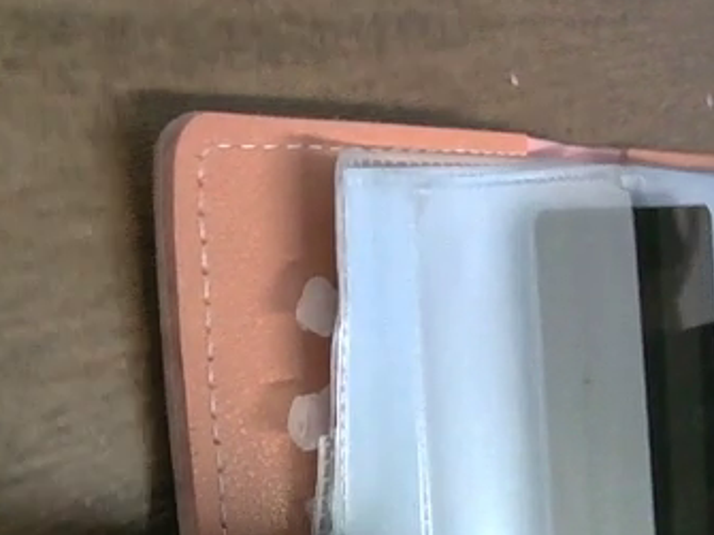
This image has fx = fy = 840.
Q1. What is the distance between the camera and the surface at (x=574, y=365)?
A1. 11.6 centimetres

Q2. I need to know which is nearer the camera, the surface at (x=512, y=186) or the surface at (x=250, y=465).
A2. the surface at (x=250, y=465)

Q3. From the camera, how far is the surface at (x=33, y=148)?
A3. 8.0 centimetres

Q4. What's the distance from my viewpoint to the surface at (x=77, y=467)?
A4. 8.0 centimetres

